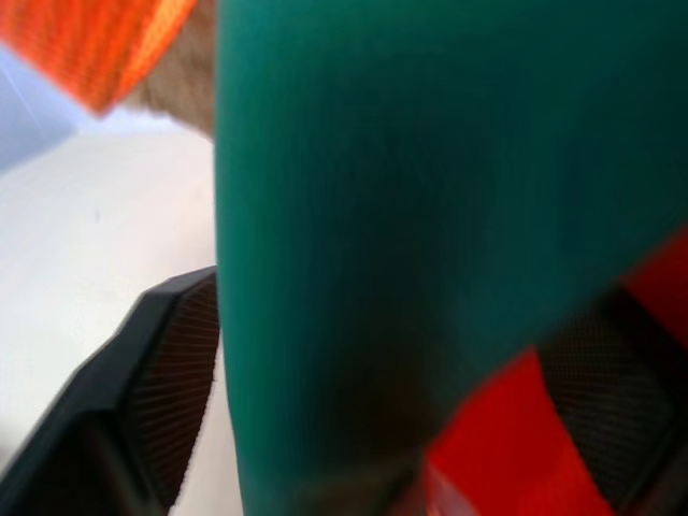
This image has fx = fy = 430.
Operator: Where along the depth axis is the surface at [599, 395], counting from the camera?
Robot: about 7.2 centimeters
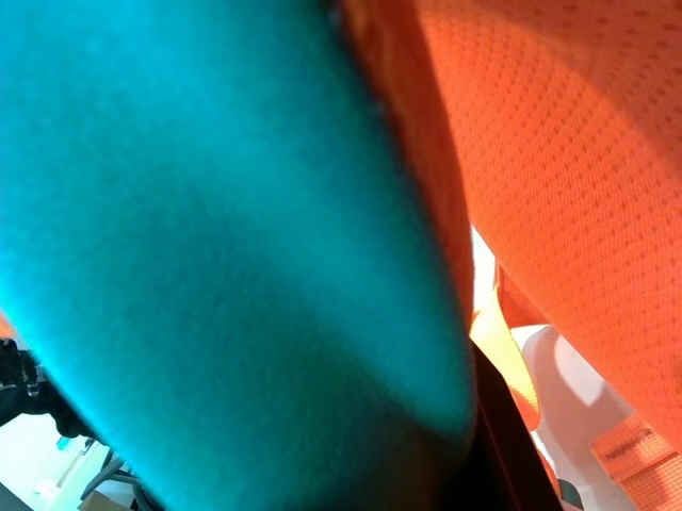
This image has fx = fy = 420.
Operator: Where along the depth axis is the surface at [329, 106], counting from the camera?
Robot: about 5.0 centimeters
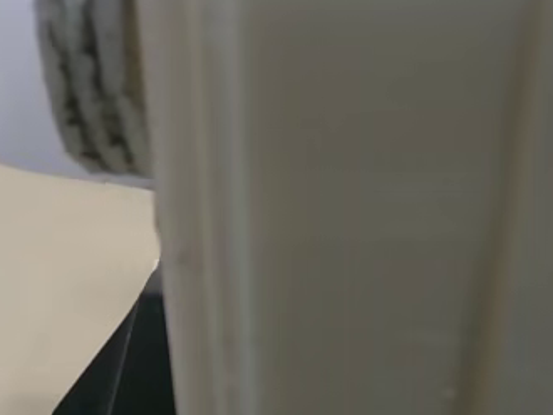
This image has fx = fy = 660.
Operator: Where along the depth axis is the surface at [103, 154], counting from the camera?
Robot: about 6.5 centimeters
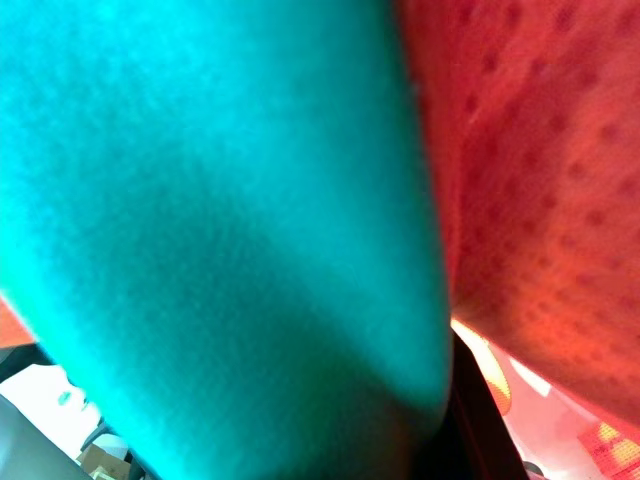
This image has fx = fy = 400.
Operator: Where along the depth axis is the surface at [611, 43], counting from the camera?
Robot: about 5.4 centimeters
